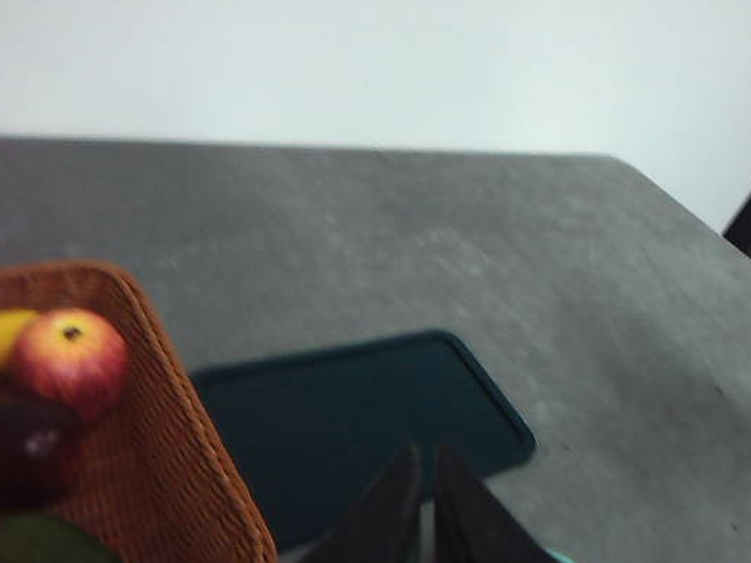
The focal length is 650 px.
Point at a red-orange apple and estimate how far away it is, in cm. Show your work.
Pixel: (69, 363)
Edges: (53, 399), (95, 313)
Size in pixels = √((95 − 53)² + (399 − 313)²) = 96 px
Actual size ≈ 6.1 cm
Distance = focal length × actual size ÷ size in pixels = 650 × 6.1 ÷ 96 = 41.3 cm
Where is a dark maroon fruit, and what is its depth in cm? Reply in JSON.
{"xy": [22, 449], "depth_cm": 35.6}
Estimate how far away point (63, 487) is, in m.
0.381
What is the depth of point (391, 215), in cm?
80.3
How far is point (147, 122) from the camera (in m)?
0.741
